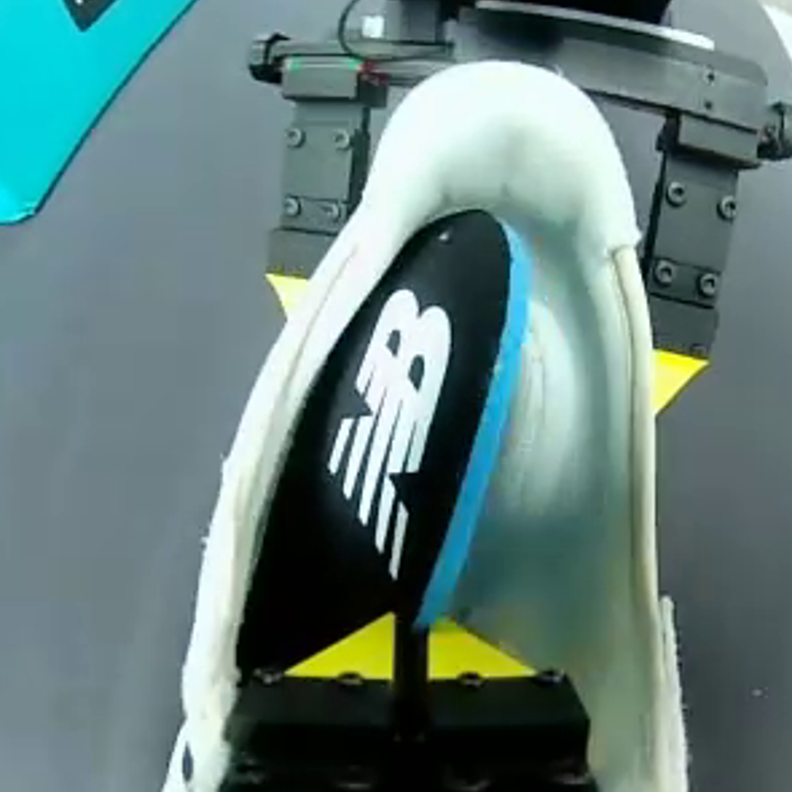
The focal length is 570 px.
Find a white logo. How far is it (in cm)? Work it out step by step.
Location: (412, 336)
Endpoints: (362, 521), (415, 297)
Size in the image = sqrt((415 - 362)**2 + (521 - 297)**2) = 230 px
Physical size ~ 4.9 cm
Depth = focal length * physical size / size in the image = 570 * 4.9 / 230 = 12.1 cm
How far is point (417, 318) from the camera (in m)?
0.112
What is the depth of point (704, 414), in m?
0.184
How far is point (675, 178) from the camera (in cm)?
12.0
